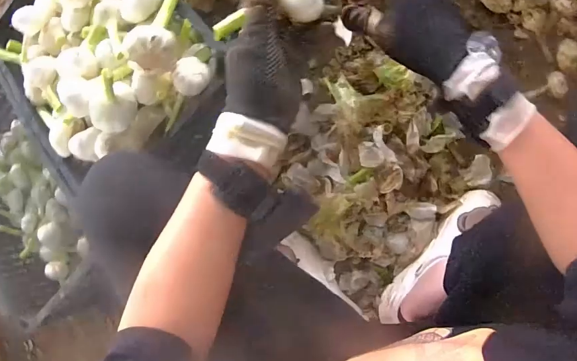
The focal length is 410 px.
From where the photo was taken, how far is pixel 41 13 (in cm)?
55.3

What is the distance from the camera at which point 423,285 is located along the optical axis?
0.57m

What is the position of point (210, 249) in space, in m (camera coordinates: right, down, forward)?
(-0.061, 0.055, 0.320)

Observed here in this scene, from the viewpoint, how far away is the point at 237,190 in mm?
320

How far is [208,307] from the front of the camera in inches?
12.99

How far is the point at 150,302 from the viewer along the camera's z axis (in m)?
0.32

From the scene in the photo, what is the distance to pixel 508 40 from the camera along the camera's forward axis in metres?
0.63

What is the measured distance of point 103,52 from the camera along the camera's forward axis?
50.0 centimetres

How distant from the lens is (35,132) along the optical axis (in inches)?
22.03

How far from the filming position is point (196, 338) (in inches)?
12.85
